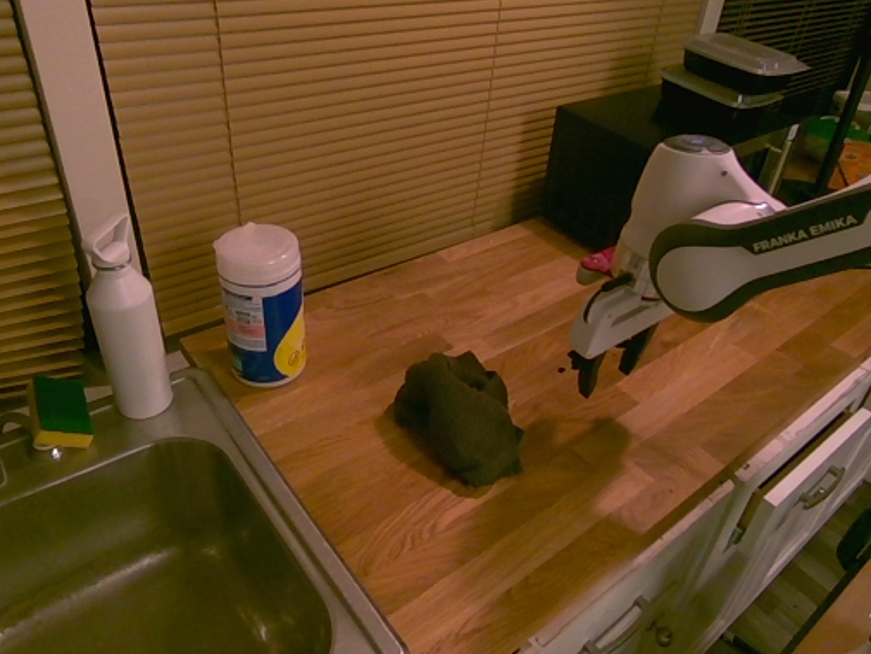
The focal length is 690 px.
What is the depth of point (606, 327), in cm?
78.3
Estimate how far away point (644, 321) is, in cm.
84.6
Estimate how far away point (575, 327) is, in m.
0.797
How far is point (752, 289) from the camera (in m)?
0.609
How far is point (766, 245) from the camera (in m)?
0.590
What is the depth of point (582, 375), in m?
0.879
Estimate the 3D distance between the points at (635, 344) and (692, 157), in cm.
30.5
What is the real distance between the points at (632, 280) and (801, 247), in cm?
22.8
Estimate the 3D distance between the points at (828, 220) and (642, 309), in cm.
29.5
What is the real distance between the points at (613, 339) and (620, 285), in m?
0.073
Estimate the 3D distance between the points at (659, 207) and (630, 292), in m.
0.112
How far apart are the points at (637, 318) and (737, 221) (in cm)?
20.6
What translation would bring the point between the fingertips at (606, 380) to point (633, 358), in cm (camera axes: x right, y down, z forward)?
3.8, -3.0, 0.4
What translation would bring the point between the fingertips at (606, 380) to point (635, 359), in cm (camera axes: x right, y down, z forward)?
4.0, -2.7, 0.3
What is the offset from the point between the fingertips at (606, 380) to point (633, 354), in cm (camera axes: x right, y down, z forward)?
3.8, -3.4, 0.2
